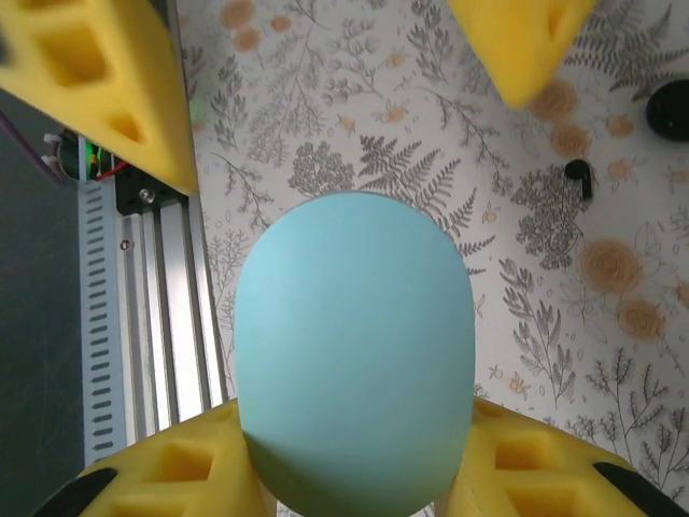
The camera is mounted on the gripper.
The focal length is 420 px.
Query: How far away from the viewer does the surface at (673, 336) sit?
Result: 28.7 cm.
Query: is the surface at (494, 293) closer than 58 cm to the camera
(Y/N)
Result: Y.
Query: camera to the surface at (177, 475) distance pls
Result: 6.6 cm.
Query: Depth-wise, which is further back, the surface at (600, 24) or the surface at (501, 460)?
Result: The surface at (600, 24).
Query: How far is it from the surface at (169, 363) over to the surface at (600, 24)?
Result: 47.3 cm.
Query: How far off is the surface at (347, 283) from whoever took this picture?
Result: 6.6 cm.
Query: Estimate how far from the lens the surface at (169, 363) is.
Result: 35.7 cm.
